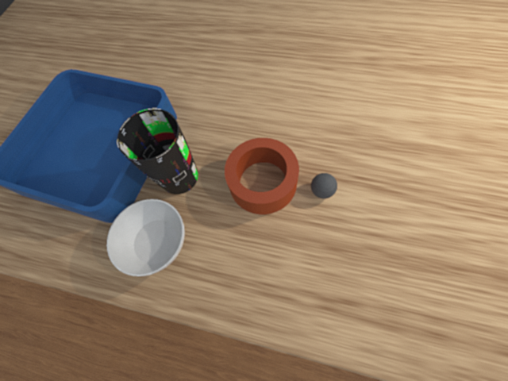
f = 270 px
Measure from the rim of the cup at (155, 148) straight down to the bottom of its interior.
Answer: ~122 mm
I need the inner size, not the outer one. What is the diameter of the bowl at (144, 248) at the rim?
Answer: ~106 mm
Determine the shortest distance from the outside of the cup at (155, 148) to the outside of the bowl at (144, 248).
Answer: ~23 mm
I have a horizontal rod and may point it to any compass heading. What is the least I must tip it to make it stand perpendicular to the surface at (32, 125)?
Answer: ~0 degrees
